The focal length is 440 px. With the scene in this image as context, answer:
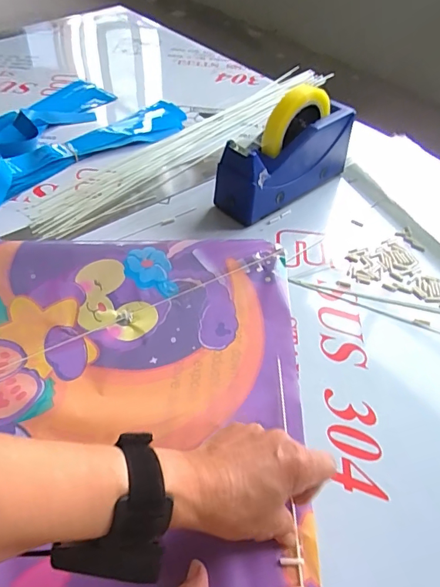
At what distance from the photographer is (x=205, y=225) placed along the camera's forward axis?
59.5 cm

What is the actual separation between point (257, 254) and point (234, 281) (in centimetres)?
5.0

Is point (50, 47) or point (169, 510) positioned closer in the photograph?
point (169, 510)

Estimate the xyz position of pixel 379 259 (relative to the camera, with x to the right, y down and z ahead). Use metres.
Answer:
(0.195, -0.041, 0.556)

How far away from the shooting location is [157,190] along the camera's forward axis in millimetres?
643

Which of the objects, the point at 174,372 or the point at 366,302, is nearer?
the point at 174,372

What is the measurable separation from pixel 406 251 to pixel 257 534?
1.336 feet

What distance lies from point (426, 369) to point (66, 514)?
1.195 feet

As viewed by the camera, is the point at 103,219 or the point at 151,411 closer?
the point at 151,411

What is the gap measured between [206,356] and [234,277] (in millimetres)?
110

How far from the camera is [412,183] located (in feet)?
2.39

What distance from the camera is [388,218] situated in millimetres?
612

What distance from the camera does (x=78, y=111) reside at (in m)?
0.78

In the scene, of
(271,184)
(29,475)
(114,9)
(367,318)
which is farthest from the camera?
(114,9)

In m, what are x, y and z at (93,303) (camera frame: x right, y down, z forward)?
(-0.138, 0.011, 0.476)

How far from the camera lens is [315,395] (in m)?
0.42

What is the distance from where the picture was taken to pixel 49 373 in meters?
0.42

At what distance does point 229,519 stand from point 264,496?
0.085ft

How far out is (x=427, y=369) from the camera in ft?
1.47

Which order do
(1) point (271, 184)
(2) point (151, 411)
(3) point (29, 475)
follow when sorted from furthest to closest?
(1) point (271, 184) → (2) point (151, 411) → (3) point (29, 475)

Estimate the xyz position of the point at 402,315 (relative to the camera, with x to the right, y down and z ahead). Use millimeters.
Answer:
(199, 25, 494)

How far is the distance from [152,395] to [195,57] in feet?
2.78

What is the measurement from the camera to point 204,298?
0.49m
